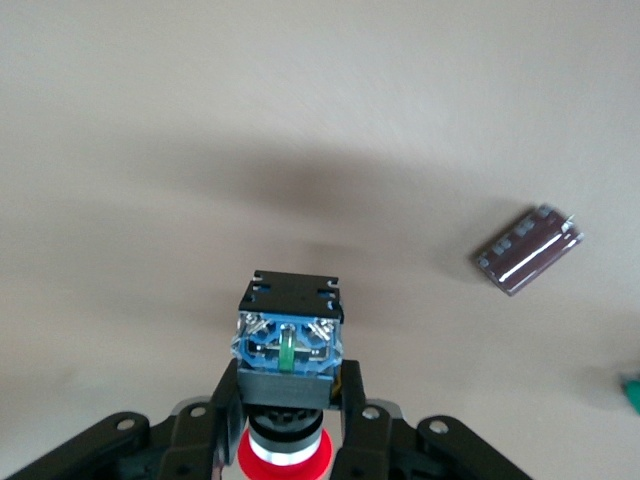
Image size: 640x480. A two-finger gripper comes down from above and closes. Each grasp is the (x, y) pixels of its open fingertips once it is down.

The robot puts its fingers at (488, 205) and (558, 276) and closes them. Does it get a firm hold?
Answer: Yes

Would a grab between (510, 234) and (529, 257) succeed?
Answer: No

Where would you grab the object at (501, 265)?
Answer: [[495, 215], [543, 275]]

